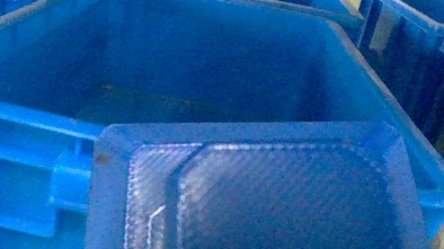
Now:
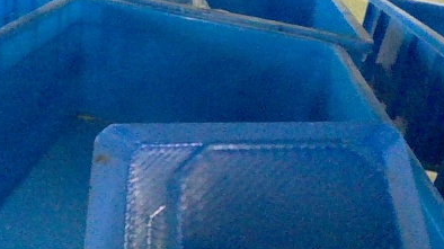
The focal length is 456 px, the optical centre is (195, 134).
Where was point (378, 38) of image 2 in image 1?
[371, 23]
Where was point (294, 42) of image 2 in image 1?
[294, 17]
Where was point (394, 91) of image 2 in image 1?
[386, 69]
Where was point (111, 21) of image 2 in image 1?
[133, 0]
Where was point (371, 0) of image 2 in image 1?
out of view
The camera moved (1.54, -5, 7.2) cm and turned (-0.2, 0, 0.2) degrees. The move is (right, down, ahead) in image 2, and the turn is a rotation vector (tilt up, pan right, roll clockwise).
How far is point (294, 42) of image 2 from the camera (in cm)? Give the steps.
Same point in image 1: (294, 17)
Lens distortion: small
Without the rotation = (294, 17) rotated by (0.2, 0, -0.2) degrees = (294, 15)
Parallax in y = 15 - 42 = -27 px
Pixels from centre = 15 - 134 = -119 px
Depth = (focal length · move down - pixels from centre · move ahead) / parallax = (456 · (-5) - (-119) · 7.2) / (-27) = (-2280 - (-856.8)) / (-27) = -1423.2 / (-27) = 52.7 cm
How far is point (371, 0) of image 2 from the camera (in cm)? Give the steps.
Same point in image 1: out of view, so can't triangulate
Depth ≈ 90.4 cm
